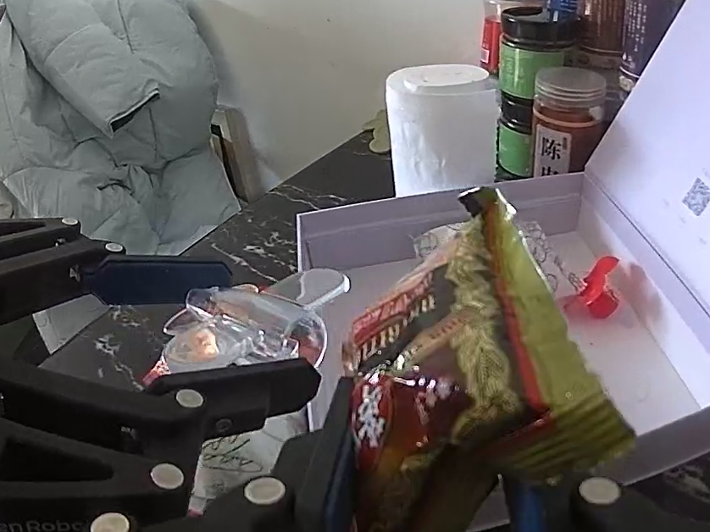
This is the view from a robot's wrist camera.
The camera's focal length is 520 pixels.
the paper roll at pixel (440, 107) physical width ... 3.2 inches
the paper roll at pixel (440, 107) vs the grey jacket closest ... The paper roll
